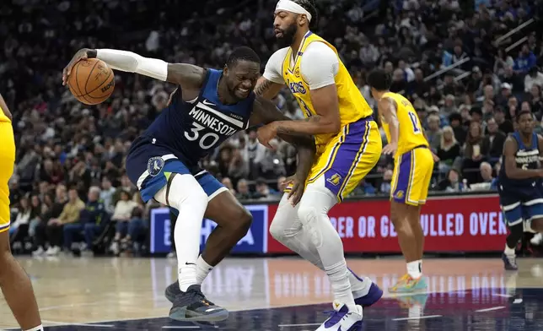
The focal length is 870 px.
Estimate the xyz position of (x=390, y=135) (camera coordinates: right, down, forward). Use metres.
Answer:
(1.13, -0.28, 8.18)

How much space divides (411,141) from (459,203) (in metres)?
4.66

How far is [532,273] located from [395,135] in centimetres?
281

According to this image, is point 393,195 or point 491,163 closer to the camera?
point 393,195

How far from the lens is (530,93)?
14.7m

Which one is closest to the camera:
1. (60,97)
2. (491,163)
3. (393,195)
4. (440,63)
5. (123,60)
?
(123,60)

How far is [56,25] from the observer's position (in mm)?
28234

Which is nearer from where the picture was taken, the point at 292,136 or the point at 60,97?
the point at 292,136

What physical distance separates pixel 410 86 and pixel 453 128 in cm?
251

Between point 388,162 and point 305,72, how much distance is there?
9405 mm

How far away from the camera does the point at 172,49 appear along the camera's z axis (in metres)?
24.8

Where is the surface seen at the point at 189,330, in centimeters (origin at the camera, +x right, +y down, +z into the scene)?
(-54, 108, 569)

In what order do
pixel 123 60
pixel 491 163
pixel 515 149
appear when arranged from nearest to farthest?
pixel 123 60 → pixel 515 149 → pixel 491 163

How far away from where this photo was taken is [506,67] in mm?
15539

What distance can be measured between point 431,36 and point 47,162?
9180 millimetres

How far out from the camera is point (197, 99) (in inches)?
226

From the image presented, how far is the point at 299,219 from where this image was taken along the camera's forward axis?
550 centimetres

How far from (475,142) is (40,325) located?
33.3 ft

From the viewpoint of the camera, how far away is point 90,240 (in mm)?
17344

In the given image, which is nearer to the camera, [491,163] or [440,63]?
[491,163]

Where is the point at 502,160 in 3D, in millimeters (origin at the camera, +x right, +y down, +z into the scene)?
(2813, -67, 10578)

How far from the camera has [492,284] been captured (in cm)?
852

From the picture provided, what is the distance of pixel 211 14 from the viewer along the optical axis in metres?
26.0
